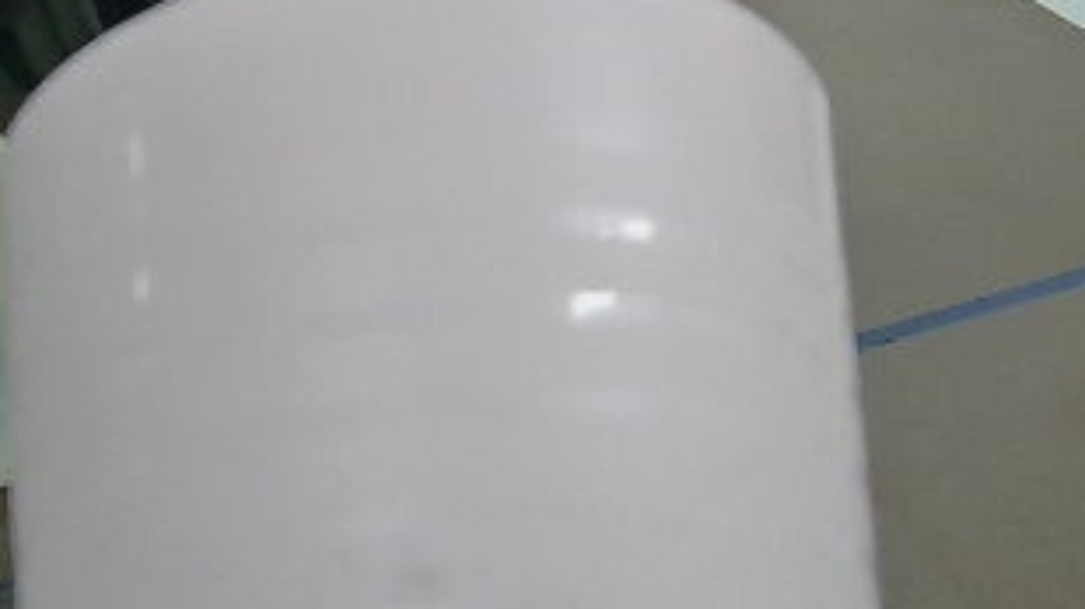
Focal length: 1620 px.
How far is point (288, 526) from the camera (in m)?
0.125
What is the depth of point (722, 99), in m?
0.145
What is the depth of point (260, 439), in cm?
12.6
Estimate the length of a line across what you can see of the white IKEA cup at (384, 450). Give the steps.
Physical span ≈ 7.6 cm
Edge pixels: (20, 475), (858, 419)
Span in the image = √((858 - 20)² + (475 - 419)²) = 840 px
